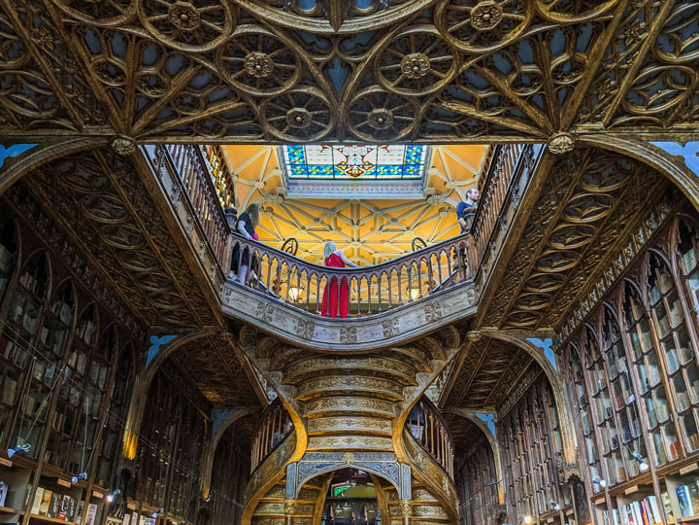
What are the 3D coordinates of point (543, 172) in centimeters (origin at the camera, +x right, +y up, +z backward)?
(168, 78, -496)

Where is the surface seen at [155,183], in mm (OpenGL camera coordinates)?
(-1781, 727, -5262)

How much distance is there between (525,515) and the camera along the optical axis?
30.9ft

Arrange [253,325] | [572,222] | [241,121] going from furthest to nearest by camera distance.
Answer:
[253,325], [572,222], [241,121]

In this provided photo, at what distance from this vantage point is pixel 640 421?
5.59 m

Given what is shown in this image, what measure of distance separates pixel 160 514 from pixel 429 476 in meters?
4.19

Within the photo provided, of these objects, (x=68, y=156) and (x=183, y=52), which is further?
(x=68, y=156)

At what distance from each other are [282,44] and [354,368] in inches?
220

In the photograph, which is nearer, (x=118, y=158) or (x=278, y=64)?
(x=278, y=64)

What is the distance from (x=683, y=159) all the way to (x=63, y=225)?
567 cm

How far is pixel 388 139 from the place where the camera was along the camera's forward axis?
4.66 m

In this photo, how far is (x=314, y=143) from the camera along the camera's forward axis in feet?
15.6

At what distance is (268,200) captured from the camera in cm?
1471

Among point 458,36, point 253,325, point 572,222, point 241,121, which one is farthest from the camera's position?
point 253,325

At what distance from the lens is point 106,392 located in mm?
6977

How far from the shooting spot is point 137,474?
302 inches

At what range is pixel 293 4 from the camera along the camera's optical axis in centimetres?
365

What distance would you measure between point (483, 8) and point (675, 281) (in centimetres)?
302

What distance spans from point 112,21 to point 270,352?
582cm

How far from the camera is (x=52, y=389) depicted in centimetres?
580

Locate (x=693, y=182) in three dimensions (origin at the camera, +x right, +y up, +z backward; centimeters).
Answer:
(256, 60, -426)

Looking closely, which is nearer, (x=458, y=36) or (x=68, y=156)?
(x=458, y=36)

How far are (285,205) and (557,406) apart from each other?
935cm
